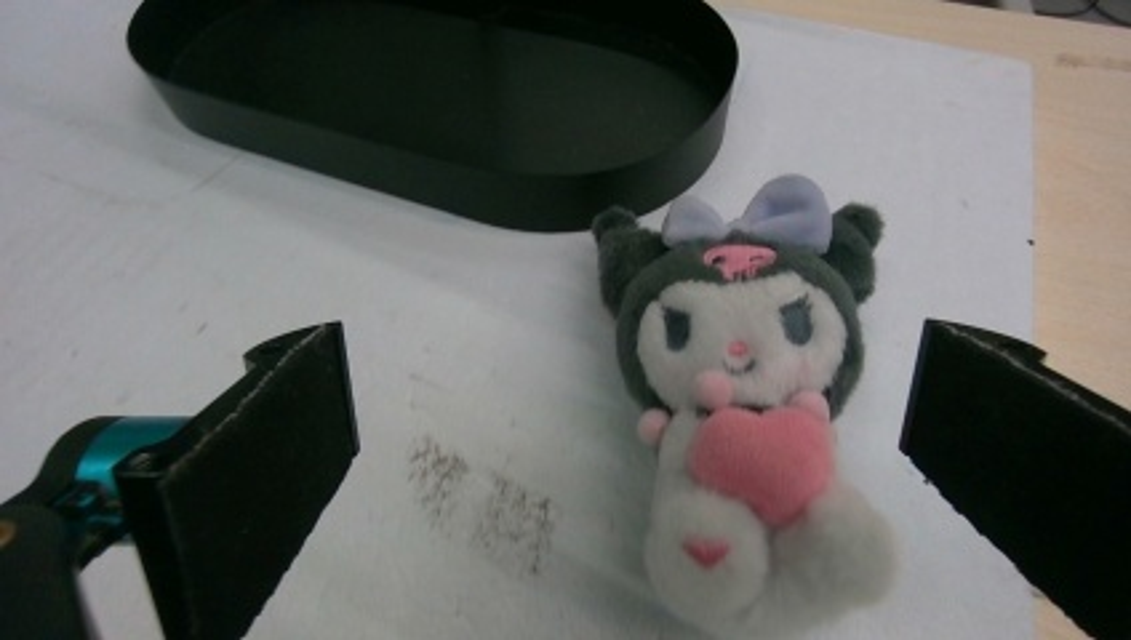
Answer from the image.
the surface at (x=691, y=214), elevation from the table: 0.043 metres
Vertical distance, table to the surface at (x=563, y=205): 0.015 metres
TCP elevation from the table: 0.072 metres
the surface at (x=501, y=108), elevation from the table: 0.000 metres
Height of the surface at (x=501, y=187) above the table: 0.022 metres
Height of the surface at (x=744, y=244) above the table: 0.045 metres
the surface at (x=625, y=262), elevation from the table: 0.028 metres
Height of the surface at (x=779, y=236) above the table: 0.045 metres
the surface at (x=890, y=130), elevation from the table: 0.000 metres
